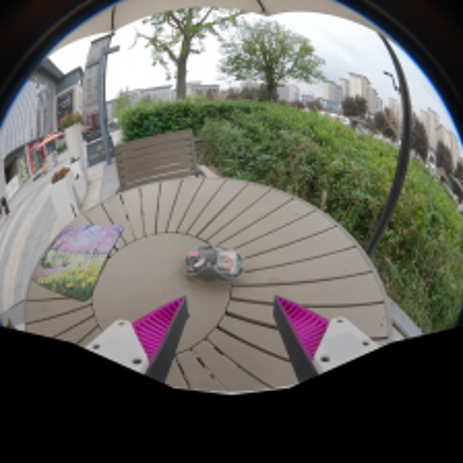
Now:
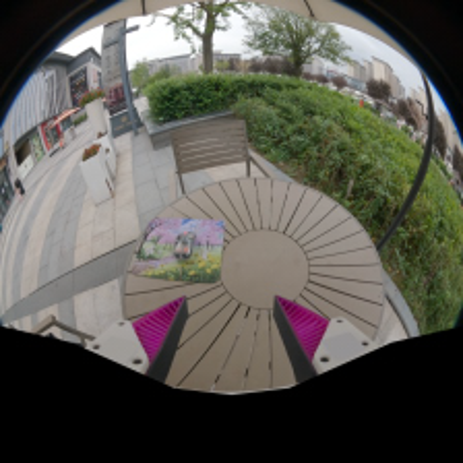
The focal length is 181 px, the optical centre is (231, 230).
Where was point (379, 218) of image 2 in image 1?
[361, 228]
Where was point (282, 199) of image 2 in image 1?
[208, 196]
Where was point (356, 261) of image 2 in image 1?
[329, 271]
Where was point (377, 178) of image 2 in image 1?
[353, 183]
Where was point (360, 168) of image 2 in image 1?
[334, 176]
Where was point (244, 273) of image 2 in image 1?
[121, 293]
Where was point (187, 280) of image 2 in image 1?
[63, 292]
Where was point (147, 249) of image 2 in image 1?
[49, 256]
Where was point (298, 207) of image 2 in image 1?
[230, 203]
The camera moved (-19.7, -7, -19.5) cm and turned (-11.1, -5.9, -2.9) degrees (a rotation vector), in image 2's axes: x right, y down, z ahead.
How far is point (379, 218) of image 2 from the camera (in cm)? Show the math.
Match in image 1: (361, 228)
Lens distortion: too large to triangulate
Estimated depth ≈ 132.2 cm
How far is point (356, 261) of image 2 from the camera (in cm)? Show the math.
Match in image 1: (329, 271)
Lens distortion: too large to triangulate
Estimated depth ≈ 47.6 cm
